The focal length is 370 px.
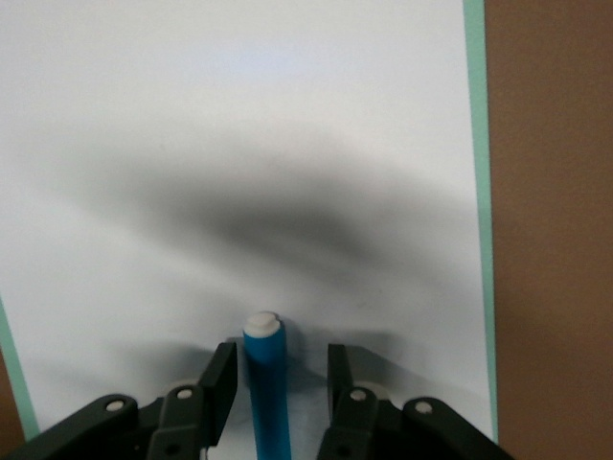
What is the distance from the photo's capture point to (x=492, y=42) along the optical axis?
14.4cm

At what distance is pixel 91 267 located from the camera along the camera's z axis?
161 mm

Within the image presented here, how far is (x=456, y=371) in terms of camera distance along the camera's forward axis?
16.6 centimetres

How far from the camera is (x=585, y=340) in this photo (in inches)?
6.43

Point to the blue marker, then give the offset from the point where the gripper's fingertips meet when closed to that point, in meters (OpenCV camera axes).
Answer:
[266, 383], offset (-0.007, 0.003, -0.010)

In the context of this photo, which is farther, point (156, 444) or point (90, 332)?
point (90, 332)

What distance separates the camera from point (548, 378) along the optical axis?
166 mm

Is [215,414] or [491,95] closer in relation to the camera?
[215,414]

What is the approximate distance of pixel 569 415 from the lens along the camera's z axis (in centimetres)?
16.9

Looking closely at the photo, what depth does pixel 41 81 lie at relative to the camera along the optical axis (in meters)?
0.15

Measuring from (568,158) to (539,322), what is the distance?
0.234ft

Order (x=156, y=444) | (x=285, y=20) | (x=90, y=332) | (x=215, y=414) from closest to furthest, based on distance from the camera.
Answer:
(x=156, y=444) < (x=215, y=414) < (x=285, y=20) < (x=90, y=332)

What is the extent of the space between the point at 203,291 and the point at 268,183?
0.181ft

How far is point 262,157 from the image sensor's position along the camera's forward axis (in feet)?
0.50

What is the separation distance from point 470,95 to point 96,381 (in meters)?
0.21

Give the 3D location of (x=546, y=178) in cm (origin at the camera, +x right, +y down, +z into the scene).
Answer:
(9.9, -2.2, 15.2)

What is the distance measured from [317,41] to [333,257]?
0.284 feet

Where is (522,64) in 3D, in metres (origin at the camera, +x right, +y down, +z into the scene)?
(0.085, -0.066, 0.145)
